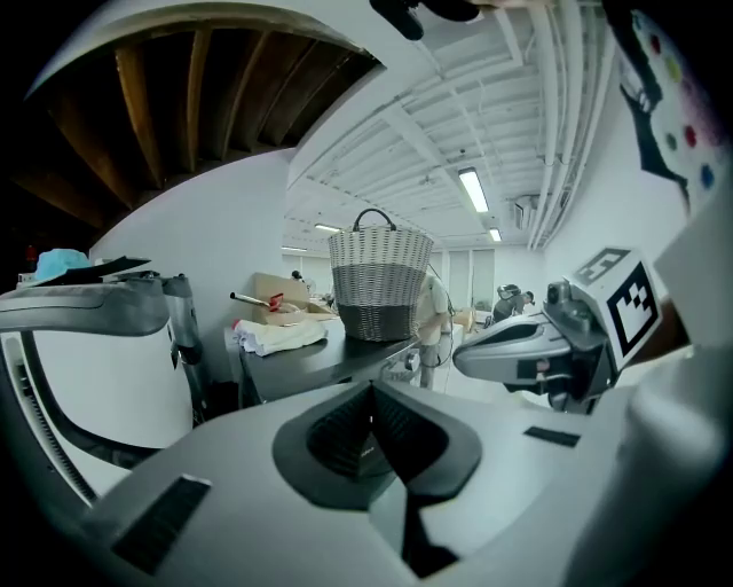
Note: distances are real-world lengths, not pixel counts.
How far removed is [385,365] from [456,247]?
18.687 ft

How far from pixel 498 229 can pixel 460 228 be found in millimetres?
927

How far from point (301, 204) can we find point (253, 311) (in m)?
2.546

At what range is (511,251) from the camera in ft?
13.159

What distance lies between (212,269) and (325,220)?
3080 mm

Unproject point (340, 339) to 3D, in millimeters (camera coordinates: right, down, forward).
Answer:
(-100, 176, 636)

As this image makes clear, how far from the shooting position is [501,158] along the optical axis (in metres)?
1.342

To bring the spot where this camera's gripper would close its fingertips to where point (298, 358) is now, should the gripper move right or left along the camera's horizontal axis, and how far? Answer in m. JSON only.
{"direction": "left", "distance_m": 0.209}

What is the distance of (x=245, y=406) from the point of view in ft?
2.065

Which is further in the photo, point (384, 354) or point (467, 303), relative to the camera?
point (467, 303)

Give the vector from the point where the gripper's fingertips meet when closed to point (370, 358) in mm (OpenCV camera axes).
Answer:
(2, 138, 380)

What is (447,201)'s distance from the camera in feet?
8.683

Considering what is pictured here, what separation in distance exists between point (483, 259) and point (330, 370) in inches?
223.49

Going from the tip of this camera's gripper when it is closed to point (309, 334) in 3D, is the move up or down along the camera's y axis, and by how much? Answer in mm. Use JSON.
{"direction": "down", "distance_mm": 93}

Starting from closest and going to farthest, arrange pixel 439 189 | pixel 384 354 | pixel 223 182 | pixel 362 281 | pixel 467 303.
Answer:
pixel 384 354
pixel 362 281
pixel 223 182
pixel 439 189
pixel 467 303

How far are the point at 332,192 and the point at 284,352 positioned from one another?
284.5 centimetres

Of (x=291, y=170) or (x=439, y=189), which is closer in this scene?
(x=291, y=170)

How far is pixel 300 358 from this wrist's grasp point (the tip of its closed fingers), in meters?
0.432

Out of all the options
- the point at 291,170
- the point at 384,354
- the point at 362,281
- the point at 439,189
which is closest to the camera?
the point at 384,354

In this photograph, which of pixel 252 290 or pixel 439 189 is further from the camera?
pixel 439 189

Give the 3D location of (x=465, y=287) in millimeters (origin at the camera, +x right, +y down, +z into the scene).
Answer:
(3103, -199, 5009)

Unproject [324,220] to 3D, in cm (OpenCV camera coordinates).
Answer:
(-100.0, -172.0, 383.0)

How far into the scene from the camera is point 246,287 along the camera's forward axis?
1.409 m

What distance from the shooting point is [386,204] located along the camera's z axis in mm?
3080

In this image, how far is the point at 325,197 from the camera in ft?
8.435

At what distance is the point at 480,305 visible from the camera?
184.83 inches

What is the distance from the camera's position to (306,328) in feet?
1.986
